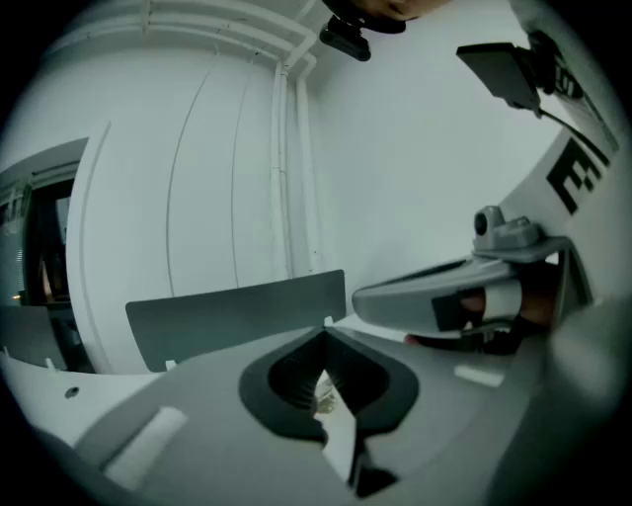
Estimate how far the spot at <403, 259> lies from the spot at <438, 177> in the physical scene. 39.9 cm
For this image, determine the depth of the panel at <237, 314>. 40.1 cm
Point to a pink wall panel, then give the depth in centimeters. This photo doesn't show any pink wall panel.
